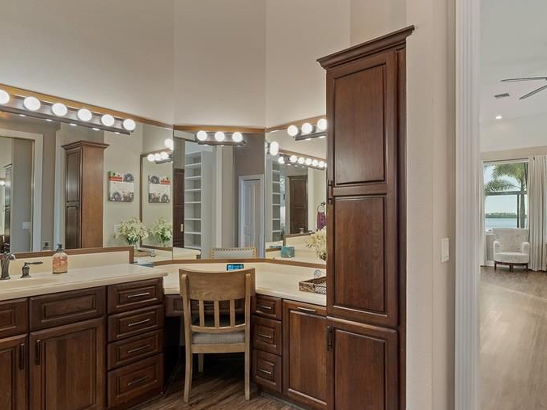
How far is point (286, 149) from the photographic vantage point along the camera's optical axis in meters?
3.33

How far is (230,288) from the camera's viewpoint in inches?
101

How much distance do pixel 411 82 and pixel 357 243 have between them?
2.93 ft

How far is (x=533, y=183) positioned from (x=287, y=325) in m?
7.90

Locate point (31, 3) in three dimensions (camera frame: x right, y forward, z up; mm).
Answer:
(-1684, 2755, 1411)

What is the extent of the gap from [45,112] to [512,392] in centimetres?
407

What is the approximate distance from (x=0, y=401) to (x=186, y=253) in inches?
65.2

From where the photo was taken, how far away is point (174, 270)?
11.2 ft

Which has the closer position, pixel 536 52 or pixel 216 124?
pixel 216 124

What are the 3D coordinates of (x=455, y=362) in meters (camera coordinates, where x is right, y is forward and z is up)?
(0.95, 1.78, -0.83)

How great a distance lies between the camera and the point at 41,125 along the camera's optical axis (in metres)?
2.85

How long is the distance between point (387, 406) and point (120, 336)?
178cm

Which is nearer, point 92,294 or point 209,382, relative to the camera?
point 92,294

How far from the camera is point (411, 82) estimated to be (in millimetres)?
1779

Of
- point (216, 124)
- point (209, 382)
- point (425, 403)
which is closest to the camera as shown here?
point (425, 403)

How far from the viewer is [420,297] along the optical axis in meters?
1.70

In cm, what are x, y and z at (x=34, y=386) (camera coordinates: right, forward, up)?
(-135, 217, -103)

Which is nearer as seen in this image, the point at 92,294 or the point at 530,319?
the point at 92,294

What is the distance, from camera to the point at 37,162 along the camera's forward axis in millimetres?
2862

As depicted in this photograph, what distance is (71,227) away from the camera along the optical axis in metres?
2.97

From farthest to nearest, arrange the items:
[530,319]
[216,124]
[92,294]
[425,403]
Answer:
[530,319] > [216,124] > [92,294] > [425,403]

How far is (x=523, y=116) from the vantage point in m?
7.79

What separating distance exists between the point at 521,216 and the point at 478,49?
7.92 meters
